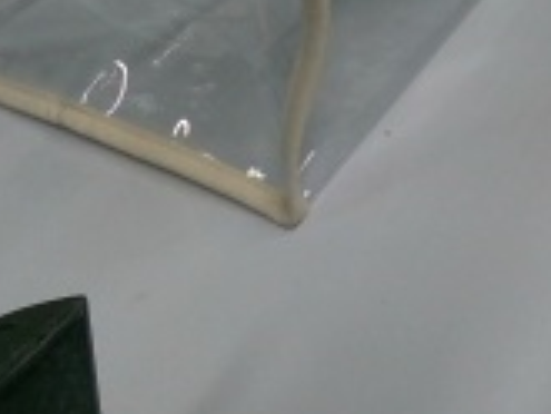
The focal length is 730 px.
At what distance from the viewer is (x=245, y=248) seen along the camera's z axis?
262 millimetres

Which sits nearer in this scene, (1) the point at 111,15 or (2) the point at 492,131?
(2) the point at 492,131

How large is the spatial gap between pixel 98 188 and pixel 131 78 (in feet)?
0.205

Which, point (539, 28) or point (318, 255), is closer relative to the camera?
point (318, 255)

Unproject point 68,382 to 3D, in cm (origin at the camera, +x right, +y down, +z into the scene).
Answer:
(-2.3, 2.0, 8.4)

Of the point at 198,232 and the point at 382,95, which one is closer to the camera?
the point at 198,232

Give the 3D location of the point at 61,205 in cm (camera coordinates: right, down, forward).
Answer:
(-7.9, 0.0, 28.7)

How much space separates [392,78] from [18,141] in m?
0.156

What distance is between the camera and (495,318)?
0.749 ft

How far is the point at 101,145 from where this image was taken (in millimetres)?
307

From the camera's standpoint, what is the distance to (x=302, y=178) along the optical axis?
0.916ft

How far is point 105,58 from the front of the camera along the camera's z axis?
1.119ft

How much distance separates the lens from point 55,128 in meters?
0.316

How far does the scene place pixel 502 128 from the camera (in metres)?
0.285

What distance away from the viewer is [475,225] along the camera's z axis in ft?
0.837

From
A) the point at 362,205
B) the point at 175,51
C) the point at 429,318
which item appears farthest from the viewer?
the point at 175,51

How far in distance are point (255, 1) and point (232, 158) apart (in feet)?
0.335

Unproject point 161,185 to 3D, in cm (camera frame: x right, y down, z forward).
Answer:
(-4.2, -0.8, 28.8)

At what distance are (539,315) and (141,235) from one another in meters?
0.143

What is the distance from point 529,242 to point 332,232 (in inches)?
2.76

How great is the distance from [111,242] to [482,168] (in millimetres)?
140

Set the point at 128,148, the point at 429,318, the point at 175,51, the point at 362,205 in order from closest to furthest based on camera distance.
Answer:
1. the point at 429,318
2. the point at 362,205
3. the point at 128,148
4. the point at 175,51

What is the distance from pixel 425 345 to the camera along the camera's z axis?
0.226m
